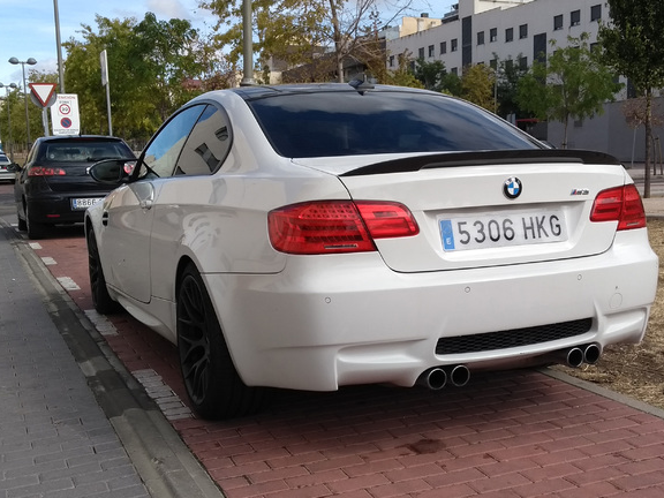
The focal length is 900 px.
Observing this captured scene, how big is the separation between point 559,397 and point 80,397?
8.48 ft

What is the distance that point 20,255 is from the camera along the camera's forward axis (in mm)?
12493

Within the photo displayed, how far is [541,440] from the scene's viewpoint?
4.01 m

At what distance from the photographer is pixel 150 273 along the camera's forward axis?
520cm

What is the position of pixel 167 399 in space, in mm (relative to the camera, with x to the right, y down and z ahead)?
(-876, 802, 4832)

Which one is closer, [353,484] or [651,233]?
[353,484]

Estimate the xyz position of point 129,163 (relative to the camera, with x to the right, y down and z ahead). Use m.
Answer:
(-1.36, -0.58, 6.11)

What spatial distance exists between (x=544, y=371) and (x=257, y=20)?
1800 centimetres

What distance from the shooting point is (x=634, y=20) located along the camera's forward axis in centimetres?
1666

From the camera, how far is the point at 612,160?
414 centimetres

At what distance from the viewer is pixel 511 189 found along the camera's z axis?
148 inches

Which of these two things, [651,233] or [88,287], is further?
[651,233]

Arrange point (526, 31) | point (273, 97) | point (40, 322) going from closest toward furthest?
point (273, 97) → point (40, 322) → point (526, 31)

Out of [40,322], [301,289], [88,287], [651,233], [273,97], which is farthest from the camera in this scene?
[651,233]

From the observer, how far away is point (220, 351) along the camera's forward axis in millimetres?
4065

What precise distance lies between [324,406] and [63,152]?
10.8 m

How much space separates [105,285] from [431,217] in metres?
4.18

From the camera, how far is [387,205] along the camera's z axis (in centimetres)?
357

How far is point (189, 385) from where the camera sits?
4517mm

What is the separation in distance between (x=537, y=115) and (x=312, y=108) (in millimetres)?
47113

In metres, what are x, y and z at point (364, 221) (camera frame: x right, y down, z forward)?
(0.13, -0.11, 3.55)

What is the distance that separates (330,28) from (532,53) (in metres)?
55.2

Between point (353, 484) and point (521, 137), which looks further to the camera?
point (521, 137)
